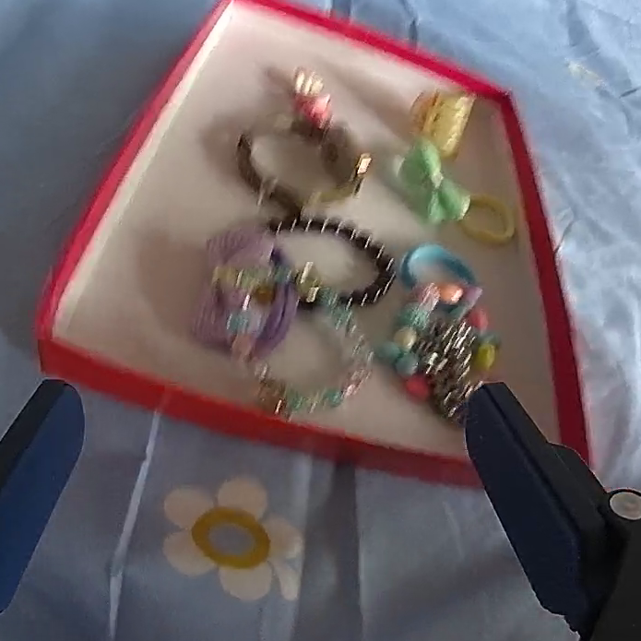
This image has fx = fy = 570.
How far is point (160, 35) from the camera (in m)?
0.369
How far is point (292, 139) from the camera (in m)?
0.304
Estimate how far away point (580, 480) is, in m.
0.074
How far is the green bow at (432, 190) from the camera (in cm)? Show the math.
Physical span ~ 4.5 cm
Edge pixels: (406, 152), (454, 221)
Span in the image = sqrt((454 - 406)**2 + (221 - 152)**2) = 84 px
Distance from the camera = focal length * physical span / span in the image = 570 * 4.5 / 84 = 30.5 cm
